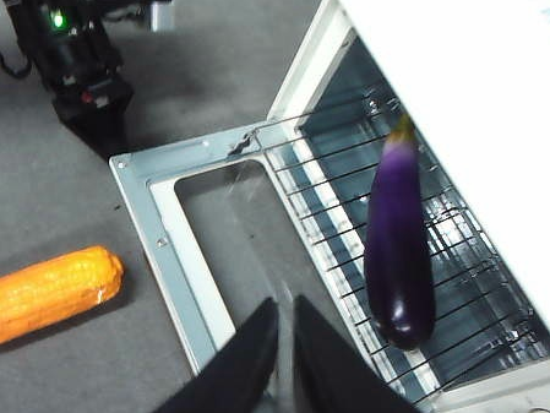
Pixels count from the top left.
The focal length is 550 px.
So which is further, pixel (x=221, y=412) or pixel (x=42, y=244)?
Pixel (x=42, y=244)

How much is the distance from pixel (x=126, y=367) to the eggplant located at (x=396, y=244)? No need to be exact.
About 23 centimeters

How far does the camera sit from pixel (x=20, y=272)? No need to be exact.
About 40 centimeters

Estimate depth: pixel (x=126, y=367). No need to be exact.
About 43 centimeters

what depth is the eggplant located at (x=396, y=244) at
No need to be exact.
About 42 centimeters

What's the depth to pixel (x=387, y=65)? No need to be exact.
About 37 centimeters

